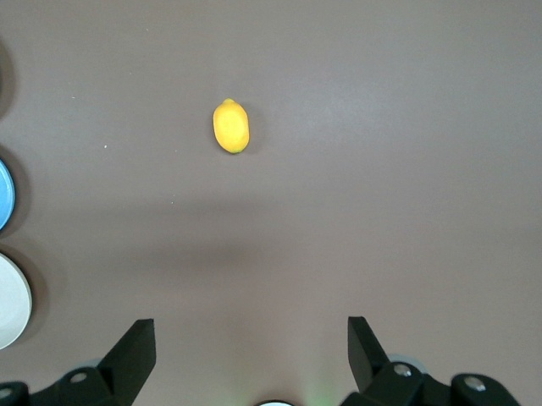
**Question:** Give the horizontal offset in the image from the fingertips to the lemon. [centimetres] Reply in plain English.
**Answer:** Compared with the fingertips, the lemon sits off to the side by 5.6cm to the left.

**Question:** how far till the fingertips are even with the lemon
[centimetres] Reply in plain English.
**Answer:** In the pointing direction, the distance still to close between the jaws and the lemon is 40.3cm.

